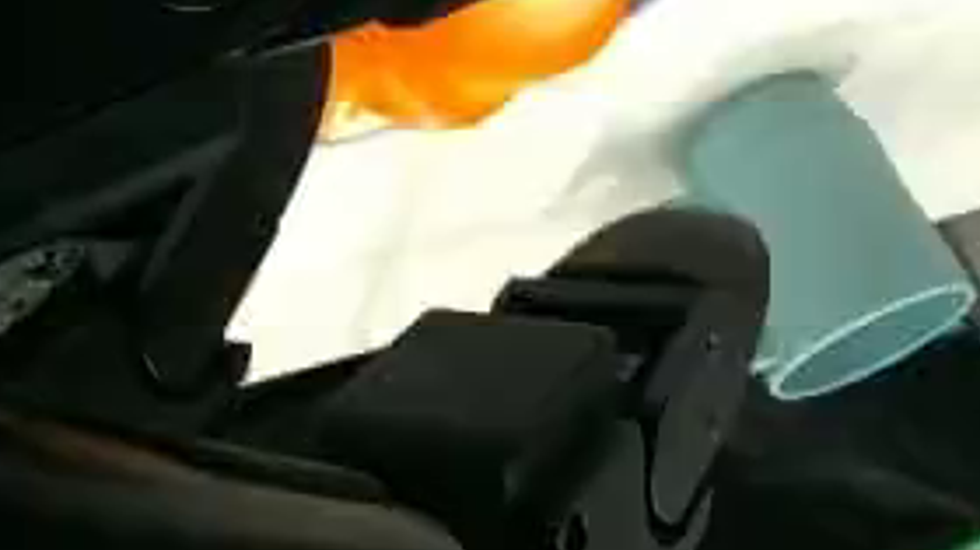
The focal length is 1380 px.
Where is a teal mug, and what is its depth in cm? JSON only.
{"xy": [866, 282], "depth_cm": 44.8}
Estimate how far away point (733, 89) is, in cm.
47.8
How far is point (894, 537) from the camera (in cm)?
103.0
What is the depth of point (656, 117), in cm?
47.2
